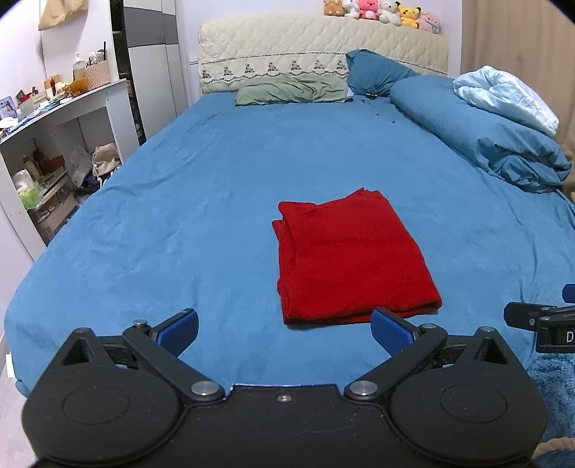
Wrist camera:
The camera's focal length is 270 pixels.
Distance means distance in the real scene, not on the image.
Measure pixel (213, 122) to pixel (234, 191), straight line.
64.6 cm
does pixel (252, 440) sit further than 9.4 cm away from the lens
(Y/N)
N
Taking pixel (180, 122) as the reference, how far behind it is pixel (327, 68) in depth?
Pixel (327, 68) is farther by 36.5 cm.
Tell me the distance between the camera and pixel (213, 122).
102.3 cm.
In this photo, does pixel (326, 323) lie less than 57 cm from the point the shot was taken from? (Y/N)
Y
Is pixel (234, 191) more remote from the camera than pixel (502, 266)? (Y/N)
Y
